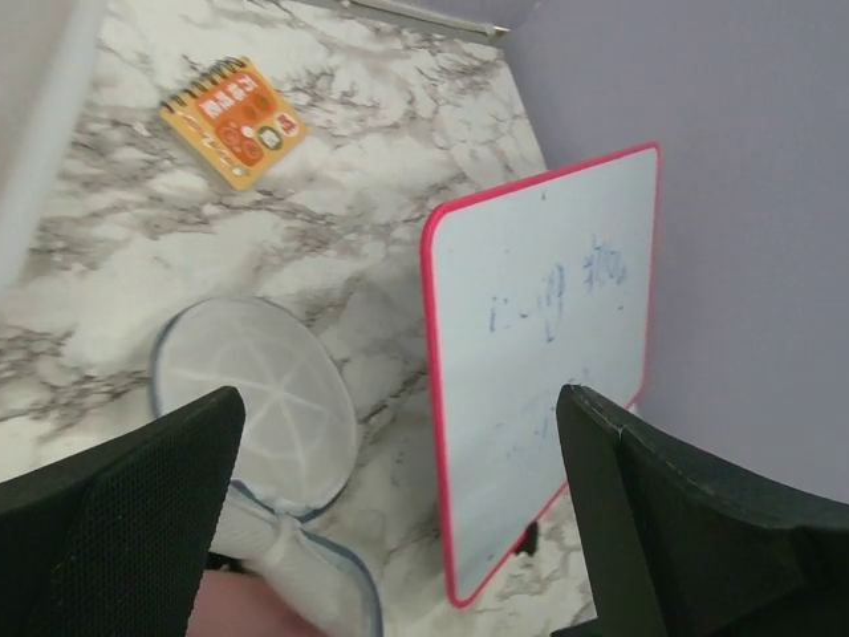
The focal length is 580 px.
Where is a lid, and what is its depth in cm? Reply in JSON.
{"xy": [236, 344], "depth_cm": 41.7}
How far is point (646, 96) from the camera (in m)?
0.70
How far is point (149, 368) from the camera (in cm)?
37.3
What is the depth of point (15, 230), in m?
0.25
